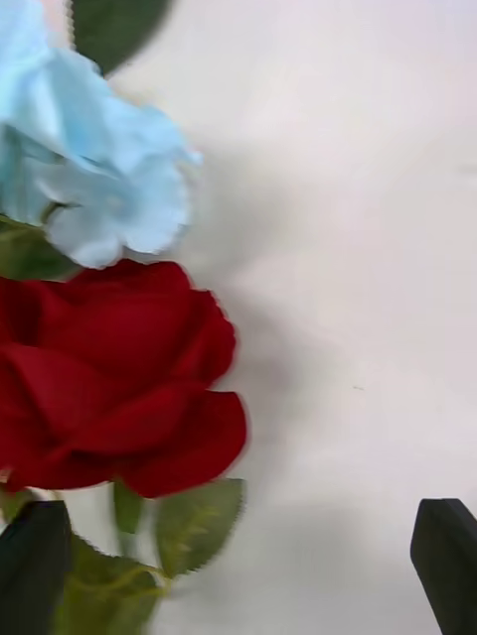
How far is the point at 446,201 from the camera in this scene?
14.3cm

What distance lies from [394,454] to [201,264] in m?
0.109

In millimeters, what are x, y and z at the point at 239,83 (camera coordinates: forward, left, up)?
(167, -3, 101)

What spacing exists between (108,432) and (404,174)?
0.462ft

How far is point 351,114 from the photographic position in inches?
6.04

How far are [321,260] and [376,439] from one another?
73 millimetres

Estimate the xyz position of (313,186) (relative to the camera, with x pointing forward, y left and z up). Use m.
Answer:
(0.158, -0.032, 0.054)

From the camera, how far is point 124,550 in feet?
0.592

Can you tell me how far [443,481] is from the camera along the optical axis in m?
0.143

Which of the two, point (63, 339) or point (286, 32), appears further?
point (286, 32)

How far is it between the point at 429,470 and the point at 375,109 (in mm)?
140

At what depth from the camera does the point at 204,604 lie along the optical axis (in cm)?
17.0

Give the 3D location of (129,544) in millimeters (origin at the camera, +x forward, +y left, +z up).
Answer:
(180, 48, -105)

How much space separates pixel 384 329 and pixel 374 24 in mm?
120

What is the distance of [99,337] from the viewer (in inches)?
5.00

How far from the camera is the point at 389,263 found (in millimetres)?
149

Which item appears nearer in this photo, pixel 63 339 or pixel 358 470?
pixel 63 339

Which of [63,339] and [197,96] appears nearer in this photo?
[63,339]

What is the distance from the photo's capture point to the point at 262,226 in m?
0.163

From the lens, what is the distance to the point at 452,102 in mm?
143
